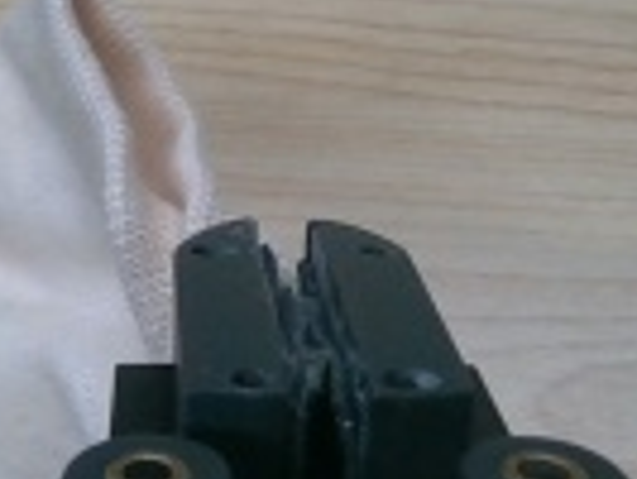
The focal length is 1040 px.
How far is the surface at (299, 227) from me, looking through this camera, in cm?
16.9 cm
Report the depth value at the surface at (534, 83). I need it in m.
0.167 m
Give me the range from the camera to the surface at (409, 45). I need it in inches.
7.1 in
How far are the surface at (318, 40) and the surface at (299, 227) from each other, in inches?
1.5 in
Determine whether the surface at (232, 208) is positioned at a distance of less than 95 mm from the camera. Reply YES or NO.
NO
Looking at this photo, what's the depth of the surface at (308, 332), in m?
0.093 m
